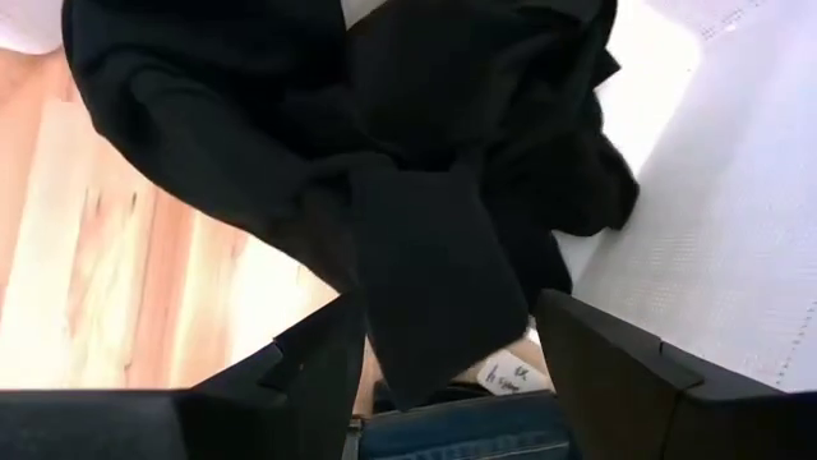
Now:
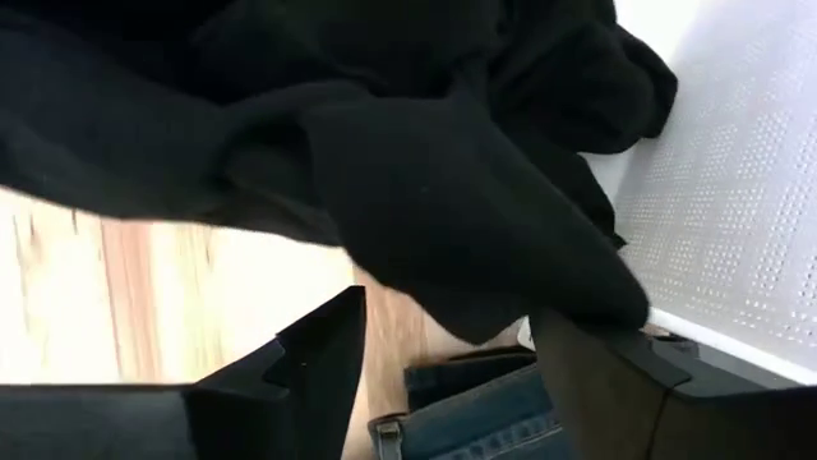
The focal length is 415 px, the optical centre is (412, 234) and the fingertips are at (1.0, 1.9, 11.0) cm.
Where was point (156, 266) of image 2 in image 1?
[188, 251]
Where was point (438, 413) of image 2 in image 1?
[395, 419]
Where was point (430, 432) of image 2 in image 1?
[384, 434]
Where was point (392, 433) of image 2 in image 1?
[354, 428]
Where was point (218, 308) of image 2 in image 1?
[231, 298]
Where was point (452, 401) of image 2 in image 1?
[410, 412]
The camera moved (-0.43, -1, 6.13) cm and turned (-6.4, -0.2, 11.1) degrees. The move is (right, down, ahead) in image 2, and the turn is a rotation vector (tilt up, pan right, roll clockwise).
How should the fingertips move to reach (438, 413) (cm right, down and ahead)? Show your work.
In image 1: (395, 419)
Lens distortion: small
With the camera's turn undone = (395, 419) rotated by (6.4, 0.2, -11.1) degrees = (427, 366)
Shift in y = 366 - 413 = -47 px
Pixels from centre = 366 - 234 = 132 px
Depth = (focal length * move down - pixels from centre * move ahead) / shift = (415 * (-1) - 132 * 6.13) / (-47) = (-415 - 809.16) / (-47) = -1224.16 / (-47) = 26.0 cm
Right of the camera = (x - centre x) * depth / focal length = (438 - 412) * 26.0 / 415 = 1.6 cm
Down from the camera = (y - centre y) * depth / focal length = (413 - 234) * 26.0 / 415 = 11.2 cm
From the fingertips = (right, down, depth) - fingertips = (1.6, 11.2, 26.0) - (1.0, 1.9, 11.0) = (0.6, 9.3, 15.0) cm
Would the fingertips close on that exact spot? no
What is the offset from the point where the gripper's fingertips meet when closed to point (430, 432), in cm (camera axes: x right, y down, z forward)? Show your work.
In image 1: (384, 434)
Lens distortion: small
With the camera's turn undone = (384, 434) rotated by (6.4, 0.2, -11.1) degrees = (420, 381)
Shift in y = 381 - 432 = -51 px
Pixels from centre = 381 - 234 = 147 px
Depth = (focal length * move down - pixels from centre * move ahead) / shift = (415 * (-1) - 147 * 6.13) / (-51) = (-415 - 901.11) / (-51) = -1316.11 / (-51) = 25.8 cm
Right of the camera = (x - centre x) * depth / focal length = (430 - 412) * 25.8 / 415 = 1.1 cm
Down from the camera = (y - centre y) * depth / focal length = (432 - 234) * 25.8 / 415 = 12.3 cm
From the fingertips = (right, down, depth) - fingertips = (1.1, 12.3, 25.8) - (1.0, 1.9, 11.0) = (0.1, 10.4, 14.8) cm
Would the fingertips close on that exact spot? no
